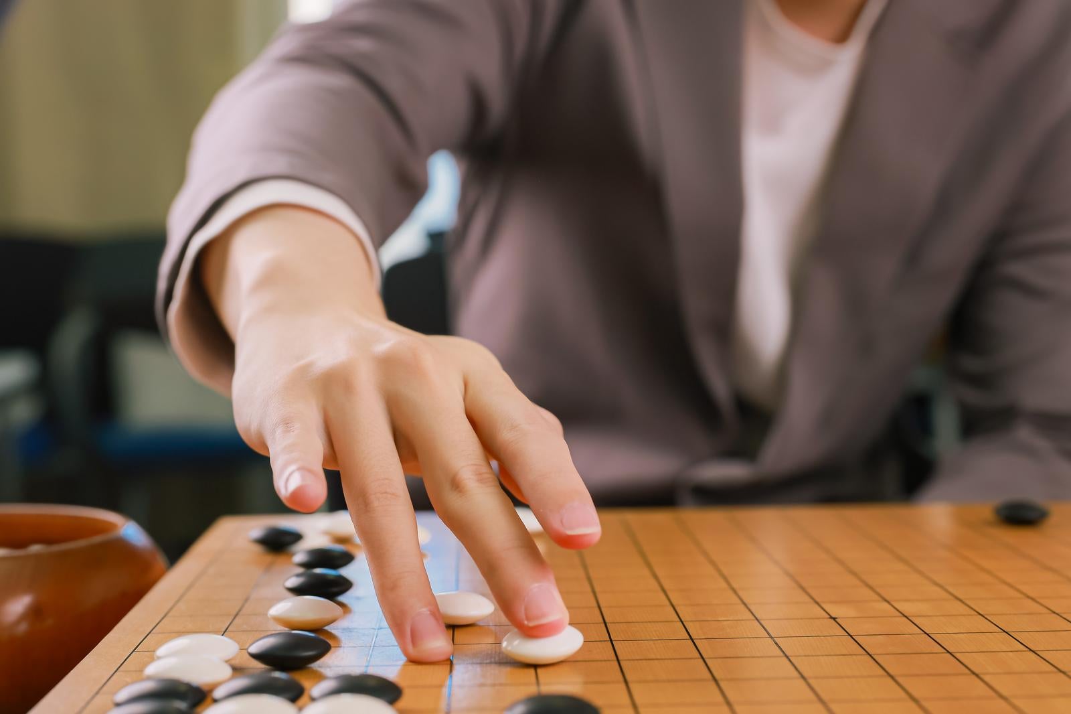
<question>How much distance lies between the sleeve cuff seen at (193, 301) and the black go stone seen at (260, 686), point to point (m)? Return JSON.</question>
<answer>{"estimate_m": 0.180}</answer>
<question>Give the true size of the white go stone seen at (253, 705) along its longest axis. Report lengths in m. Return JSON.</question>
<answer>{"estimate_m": 0.021}</answer>
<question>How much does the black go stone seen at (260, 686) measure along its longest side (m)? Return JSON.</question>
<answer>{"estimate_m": 0.022}</answer>
